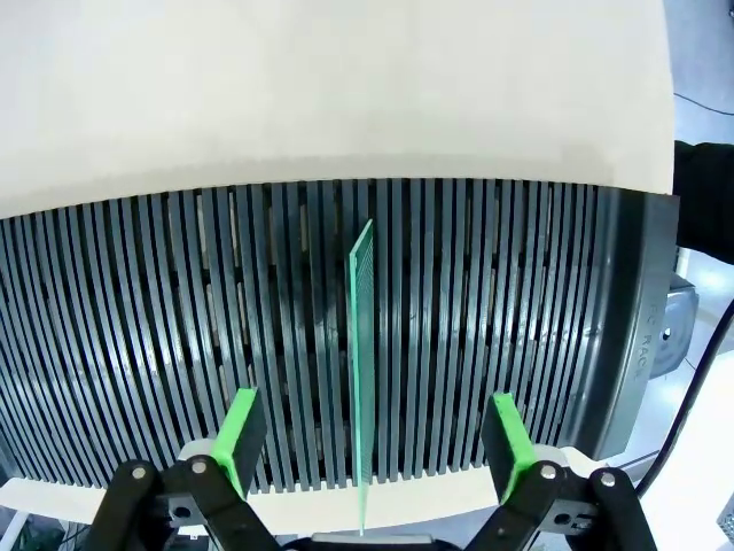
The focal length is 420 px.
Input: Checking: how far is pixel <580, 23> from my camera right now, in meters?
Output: It's 0.19 meters away.
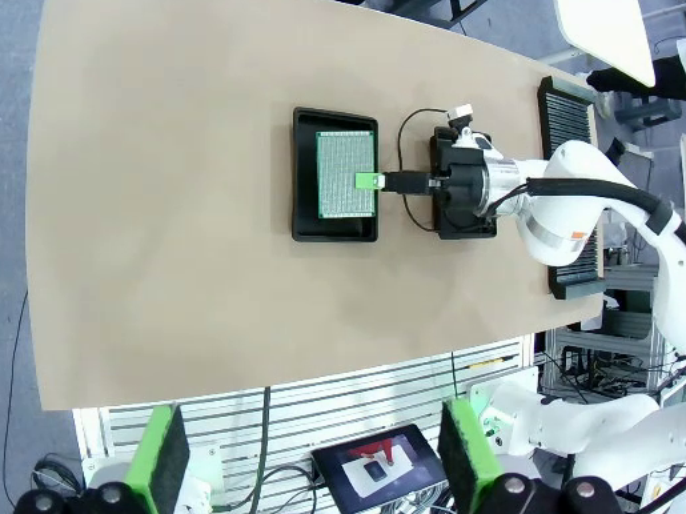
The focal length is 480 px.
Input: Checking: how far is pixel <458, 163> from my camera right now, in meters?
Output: It's 0.65 meters away.
